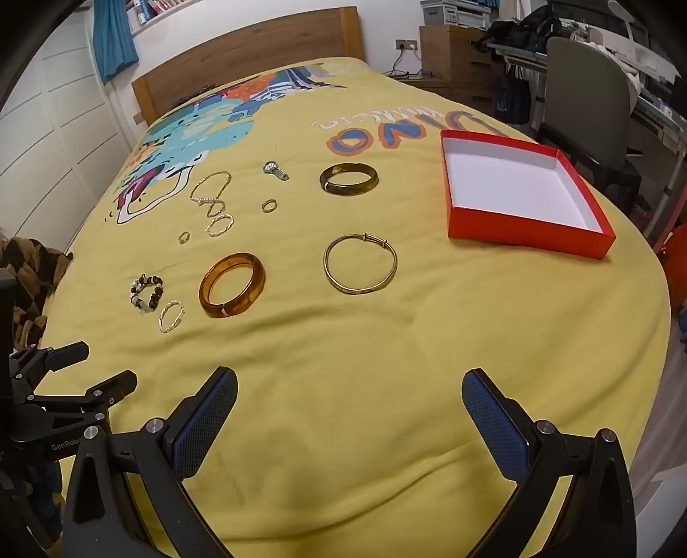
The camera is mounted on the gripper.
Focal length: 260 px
Which object, the point at (223, 271) or the point at (236, 185), has more distance to the camera?
It's the point at (236, 185).
For this image, determine the depth of the point at (322, 209).
It's 0.298 meters away.
If you measured straight from the point at (236, 185) to the point at (135, 216) with a ruler, what would you get?
That's roughly 0.280 meters.
Determine whether the point at (340, 418) is located at a distance greater than 0.12 meters from the camera. Return a boolean.
True
Compare the depth of the point at (135, 216) and the point at (367, 494). Which is farther?
That's the point at (135, 216).
Depth to the point at (459, 415), please.
0.148 meters, roughly.
